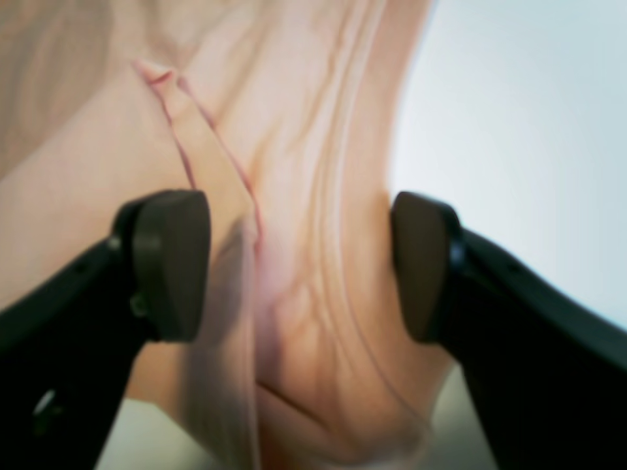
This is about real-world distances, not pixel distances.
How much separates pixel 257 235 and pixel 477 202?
0.071 meters

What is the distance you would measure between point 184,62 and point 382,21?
8.1cm

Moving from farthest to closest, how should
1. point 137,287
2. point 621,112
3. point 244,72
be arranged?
point 244,72 > point 621,112 > point 137,287

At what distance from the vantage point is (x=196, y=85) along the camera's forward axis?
145 mm

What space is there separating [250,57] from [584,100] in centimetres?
11.3

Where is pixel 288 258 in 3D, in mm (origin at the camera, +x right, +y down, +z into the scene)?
(-9, 8, 121)

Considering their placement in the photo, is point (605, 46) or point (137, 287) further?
point (605, 46)

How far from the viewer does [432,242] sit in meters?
0.077

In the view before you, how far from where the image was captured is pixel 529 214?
103mm

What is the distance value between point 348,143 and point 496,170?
0.151 feet

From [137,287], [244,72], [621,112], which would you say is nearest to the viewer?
[137,287]

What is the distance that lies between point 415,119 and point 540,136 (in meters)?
0.036

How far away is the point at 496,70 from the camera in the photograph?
11.4cm

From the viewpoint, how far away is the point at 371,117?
0.122 meters

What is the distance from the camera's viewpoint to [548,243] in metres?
0.101

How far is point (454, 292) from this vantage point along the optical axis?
0.242 ft

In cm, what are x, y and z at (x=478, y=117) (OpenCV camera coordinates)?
(5.1, -3.6, 11.2)

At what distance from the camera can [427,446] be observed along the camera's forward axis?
10.2 centimetres

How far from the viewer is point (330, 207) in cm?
12.0

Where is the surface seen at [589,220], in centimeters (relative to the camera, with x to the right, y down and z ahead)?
(7.4, -0.4, 9.9)

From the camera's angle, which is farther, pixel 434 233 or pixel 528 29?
pixel 528 29

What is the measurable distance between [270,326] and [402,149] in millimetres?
71
